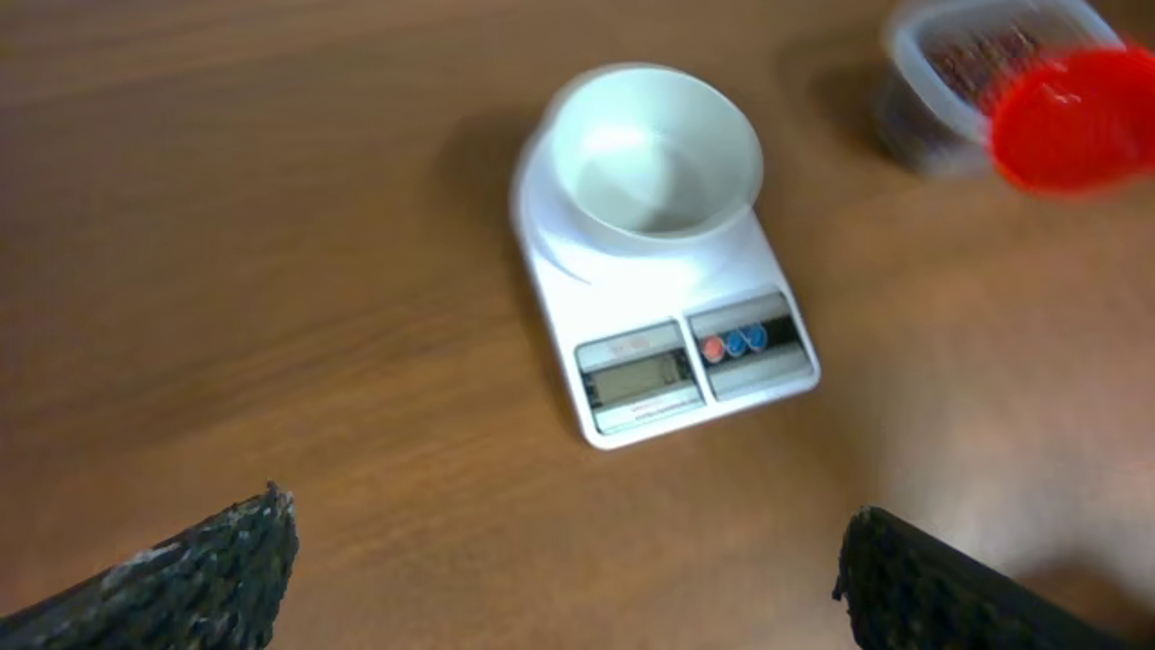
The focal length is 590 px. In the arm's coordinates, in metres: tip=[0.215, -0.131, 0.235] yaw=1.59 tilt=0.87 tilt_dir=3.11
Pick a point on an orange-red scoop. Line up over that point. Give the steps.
Orange-red scoop: at (1072, 118)
Spot straight below the gripper: (547, 567)
Offset right in the image ≈ 0.207 m
Offset up in the image ≈ 0.168 m
Image right, in the arm's axes = (cos(yaw), sin(yaw)) = (cos(1.59), sin(1.59)) = (-0.019, 1.000)
Image up, in the arm's axes = (-sin(yaw), cos(yaw)) = (-1.000, -0.019)
Move = offset right · image right + offset up · image up = 0.207 · (-0.019, 1.000) + 0.168 · (-1.000, -0.019) = (-0.172, 0.204) m
Target = tip + move = (0.215, -0.131) + (-0.172, 0.204) = (0.043, 0.073) m
Length of the move = √((-0.172)² + 0.204²) = 0.267 m
Already lined up (within 0.02 m)? 0.267 ≥ 0.02, so no
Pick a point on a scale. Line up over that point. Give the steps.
Scale: at (683, 345)
Spot straight below the gripper: (547, 567)
Offset right in the image ≈ 0.077 m
Offset up in the image ≈ 0.125 m
Image right, in the arm's axes = (cos(yaw), sin(yaw)) = (cos(1.59), sin(1.59)) = (-0.019, 1.000)
Image up, in the arm's axes = (-sin(yaw), cos(yaw)) = (-1.000, -0.019)
Move = offset right · image right + offset up · image up = 0.077 · (-0.019, 1.000) + 0.125 · (-1.000, -0.019) = (-0.126, 0.075) m
Target = tip + move = (0.215, -0.131) + (-0.126, 0.075) = (0.089, -0.056) m
Length of the move = √((-0.126)² + 0.075²) = 0.147 m
Already lined up (within 0.02 m)? 0.147 ≥ 0.02, so no
